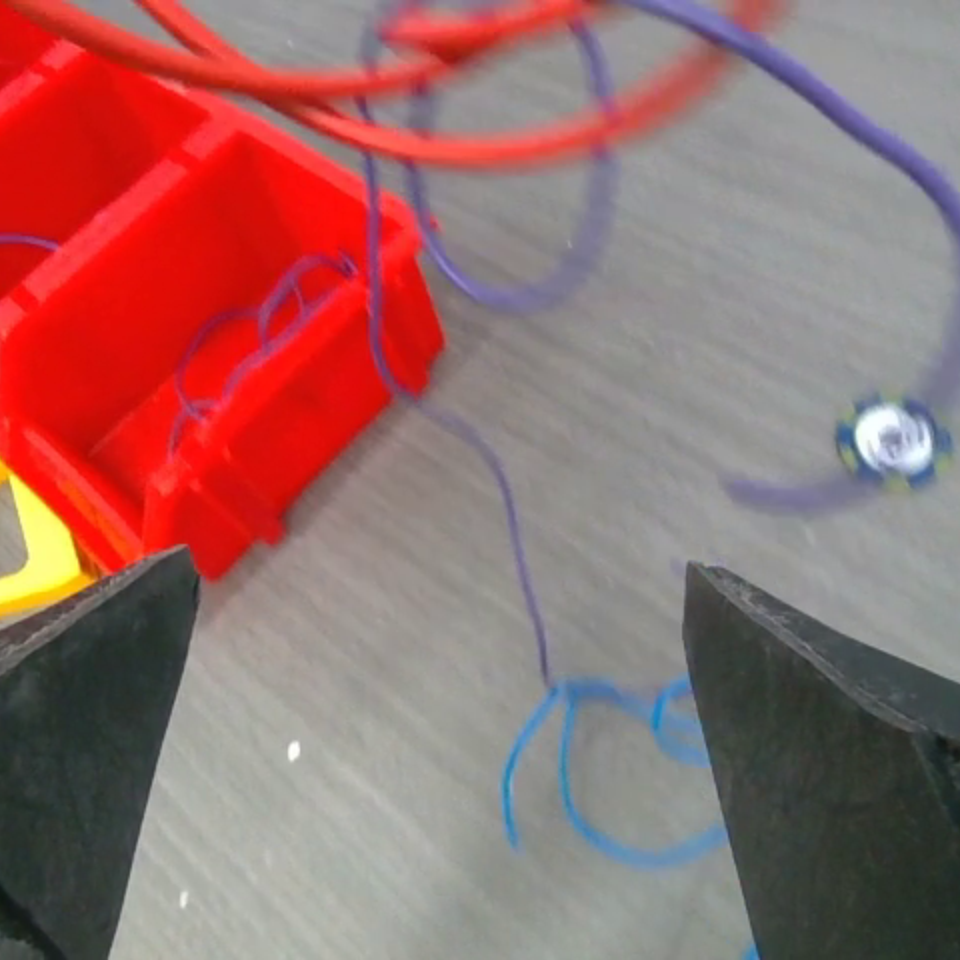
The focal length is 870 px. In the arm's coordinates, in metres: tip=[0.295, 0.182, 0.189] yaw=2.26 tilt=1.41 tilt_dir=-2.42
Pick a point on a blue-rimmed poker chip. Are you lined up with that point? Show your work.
Blue-rimmed poker chip: pixel (891, 439)
Spot straight below the gripper: (546, 780)
Gap right in the picture ~ 0.137 m
Gap up in the picture ~ 0.118 m
Picture right, in the arm's axes = (cos(yaw), sin(yaw)) = (cos(2.26), sin(2.26)) = (-0.636, 0.772)
Picture up, in the arm's axes = (-sin(yaw), cos(yaw)) = (-0.772, -0.636)
Move = gap right * picture right + gap up * picture up = 0.137 * (-0.636, 0.772) + 0.118 * (-0.772, -0.636) = (-0.178, 0.031) m
New position = tip + move = (0.295, 0.182) + (-0.178, 0.031) = (0.117, 0.213) m
Length of the move = sqrt((-0.178)**2 + 0.031**2) = 0.181 m
Lined up (within 0.02 m)? 0.181 >= 0.02, so no
